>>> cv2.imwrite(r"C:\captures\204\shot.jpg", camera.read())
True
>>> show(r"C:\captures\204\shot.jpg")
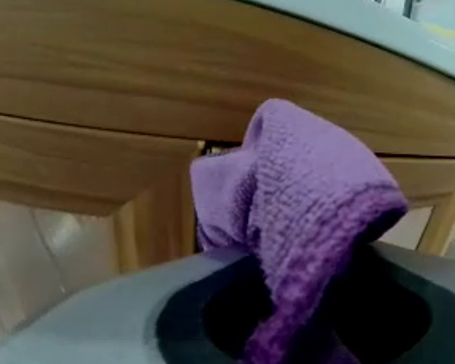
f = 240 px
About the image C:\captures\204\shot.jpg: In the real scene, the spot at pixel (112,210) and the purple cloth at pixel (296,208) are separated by 10.2 cm, point to point.
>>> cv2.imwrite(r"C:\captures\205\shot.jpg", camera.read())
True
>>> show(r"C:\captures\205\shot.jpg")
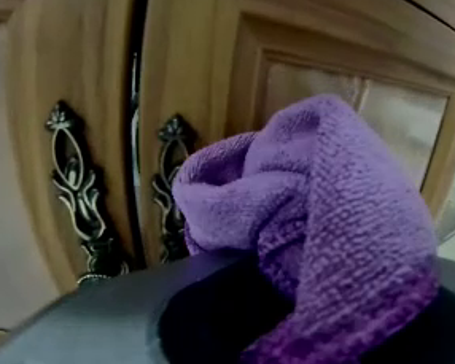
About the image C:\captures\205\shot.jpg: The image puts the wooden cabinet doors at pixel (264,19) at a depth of 8.2 cm.
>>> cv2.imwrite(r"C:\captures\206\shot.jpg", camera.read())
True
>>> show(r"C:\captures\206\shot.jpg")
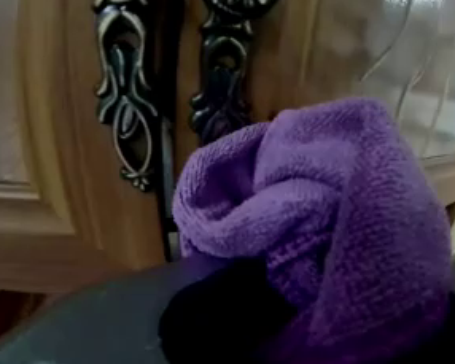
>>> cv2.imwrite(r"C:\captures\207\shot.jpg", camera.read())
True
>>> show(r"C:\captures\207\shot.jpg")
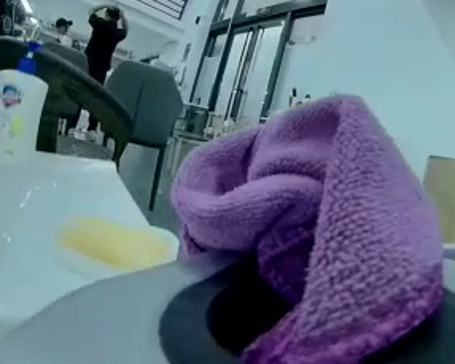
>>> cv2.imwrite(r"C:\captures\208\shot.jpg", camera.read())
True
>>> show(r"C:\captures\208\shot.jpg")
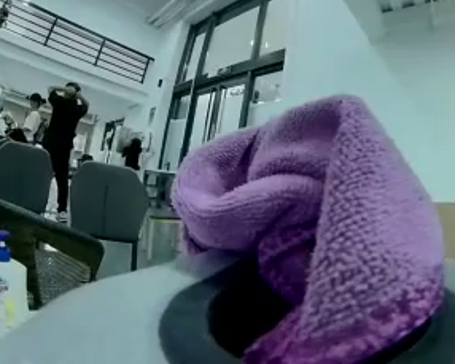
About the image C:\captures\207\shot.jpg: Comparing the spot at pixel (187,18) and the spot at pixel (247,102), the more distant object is the spot at pixel (187,18).
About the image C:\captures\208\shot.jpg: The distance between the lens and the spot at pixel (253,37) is 369.6 cm.
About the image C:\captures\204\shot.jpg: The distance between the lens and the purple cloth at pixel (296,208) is 7.7 cm.
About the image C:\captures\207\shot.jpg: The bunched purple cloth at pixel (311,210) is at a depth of 8.2 cm.
